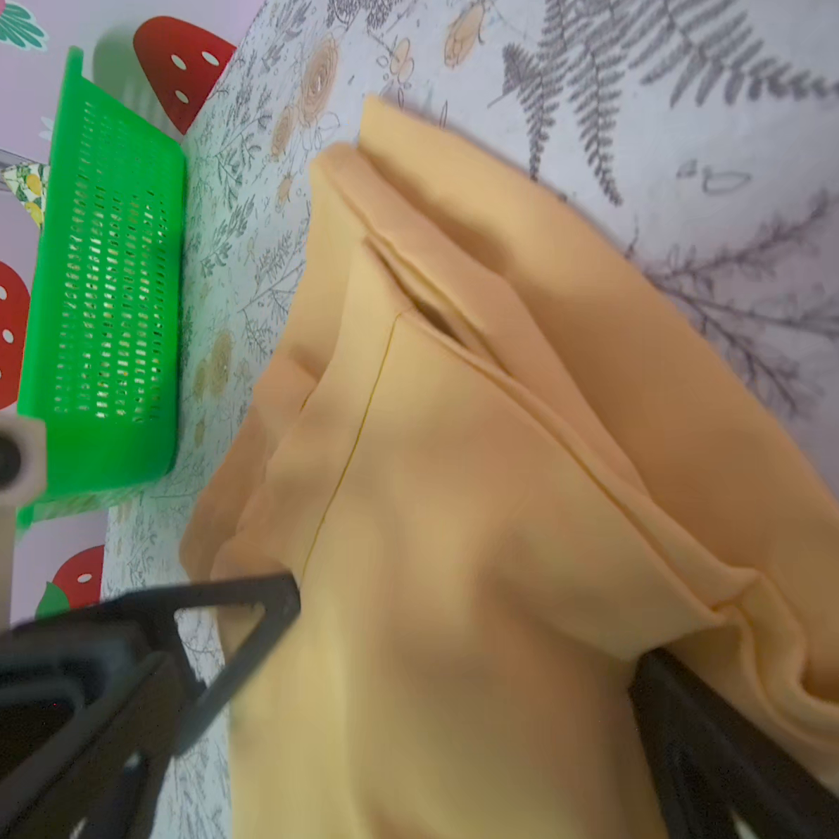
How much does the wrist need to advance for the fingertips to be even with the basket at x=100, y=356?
10in
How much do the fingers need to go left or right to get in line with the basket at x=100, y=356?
left 9in
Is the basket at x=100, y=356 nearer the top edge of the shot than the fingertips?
yes
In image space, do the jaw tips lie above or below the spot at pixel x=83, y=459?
below
